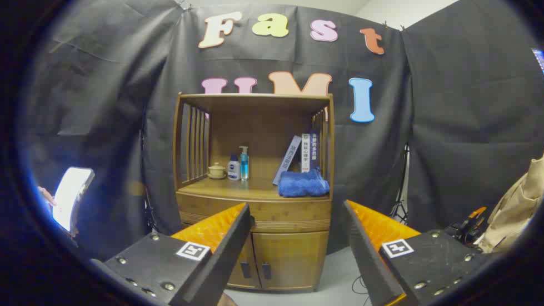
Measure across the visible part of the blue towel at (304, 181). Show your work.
Real size ≈ 16.0 cm
Edges: (279, 183), (326, 181)
Size in the image = √((326 − 279)² + (183 − 181)²) = 47 px
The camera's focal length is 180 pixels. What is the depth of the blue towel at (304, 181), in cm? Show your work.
Depth = focal length × real size / size in the image = 180 × 16.0 / 47 = 61.3 cm
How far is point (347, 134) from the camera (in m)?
1.021
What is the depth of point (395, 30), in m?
1.143
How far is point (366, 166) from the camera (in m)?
1.002
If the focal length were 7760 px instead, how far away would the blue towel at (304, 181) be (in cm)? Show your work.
Depth = focal length × real size / size in the image = 7760 × 16.0 / 47 = 2641.7 cm
